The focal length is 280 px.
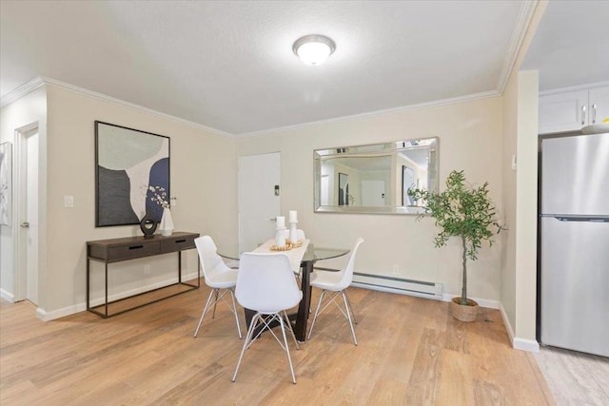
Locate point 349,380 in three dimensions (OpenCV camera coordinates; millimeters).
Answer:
(300, 1182, 1874)

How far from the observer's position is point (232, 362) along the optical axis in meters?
2.08

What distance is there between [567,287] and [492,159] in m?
1.47

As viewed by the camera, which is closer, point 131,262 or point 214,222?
point 131,262

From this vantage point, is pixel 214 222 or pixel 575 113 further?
pixel 214 222

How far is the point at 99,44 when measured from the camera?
84.3 inches

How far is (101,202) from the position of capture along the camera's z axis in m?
3.16

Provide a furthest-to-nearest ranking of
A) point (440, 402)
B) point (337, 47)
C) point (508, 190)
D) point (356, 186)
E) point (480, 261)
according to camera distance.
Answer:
point (356, 186) > point (480, 261) > point (508, 190) > point (337, 47) > point (440, 402)

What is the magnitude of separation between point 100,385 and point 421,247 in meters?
3.26

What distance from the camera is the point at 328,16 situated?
1818 millimetres

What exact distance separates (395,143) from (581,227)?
6.52ft

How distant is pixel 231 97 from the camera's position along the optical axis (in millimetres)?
3201

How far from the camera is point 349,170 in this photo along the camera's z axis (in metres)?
3.95

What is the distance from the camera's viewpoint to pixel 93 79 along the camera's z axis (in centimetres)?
274

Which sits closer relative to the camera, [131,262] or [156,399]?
[156,399]

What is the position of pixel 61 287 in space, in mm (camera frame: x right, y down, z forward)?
(-2482, 865, 2881)

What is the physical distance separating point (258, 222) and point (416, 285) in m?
2.63

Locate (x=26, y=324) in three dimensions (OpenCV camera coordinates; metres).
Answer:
(-2.67, 1.17, 2.71)

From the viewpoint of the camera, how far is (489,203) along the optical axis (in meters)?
2.85

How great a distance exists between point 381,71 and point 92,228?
3.42 metres

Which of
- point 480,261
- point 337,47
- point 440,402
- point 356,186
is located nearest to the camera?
point 440,402

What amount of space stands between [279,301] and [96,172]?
8.75 feet

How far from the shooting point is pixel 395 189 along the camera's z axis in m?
3.61
